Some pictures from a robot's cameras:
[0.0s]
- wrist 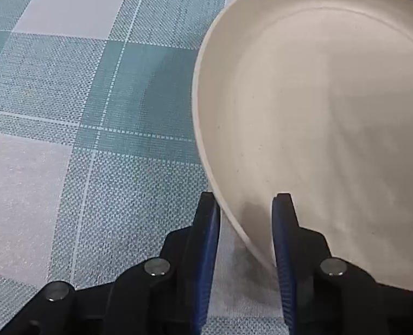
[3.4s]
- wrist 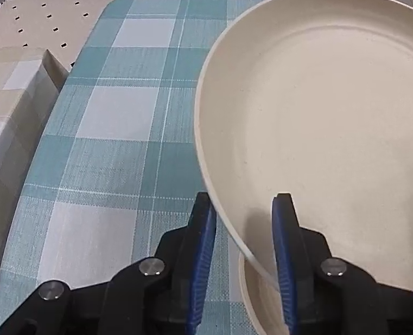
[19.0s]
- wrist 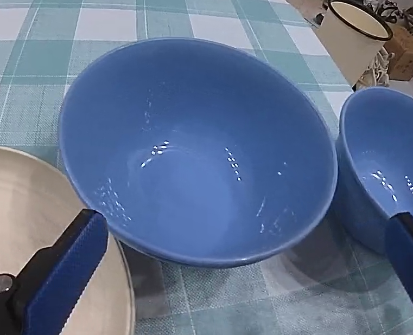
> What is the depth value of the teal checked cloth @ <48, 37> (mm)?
406
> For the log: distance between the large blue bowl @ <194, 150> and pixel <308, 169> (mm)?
113
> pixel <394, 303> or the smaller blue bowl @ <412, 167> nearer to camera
pixel <394, 303>
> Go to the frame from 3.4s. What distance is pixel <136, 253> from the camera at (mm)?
302
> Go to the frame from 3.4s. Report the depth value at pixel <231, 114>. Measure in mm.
160
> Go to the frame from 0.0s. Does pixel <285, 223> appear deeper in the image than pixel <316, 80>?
No.
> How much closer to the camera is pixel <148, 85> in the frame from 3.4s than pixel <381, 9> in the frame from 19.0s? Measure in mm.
1468
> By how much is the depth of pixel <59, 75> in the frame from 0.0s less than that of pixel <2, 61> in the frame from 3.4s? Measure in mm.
427
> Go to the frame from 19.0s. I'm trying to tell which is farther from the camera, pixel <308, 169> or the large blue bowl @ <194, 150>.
large blue bowl @ <194, 150>
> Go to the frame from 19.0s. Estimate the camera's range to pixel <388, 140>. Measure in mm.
358
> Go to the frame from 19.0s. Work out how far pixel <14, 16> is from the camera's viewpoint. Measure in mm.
415
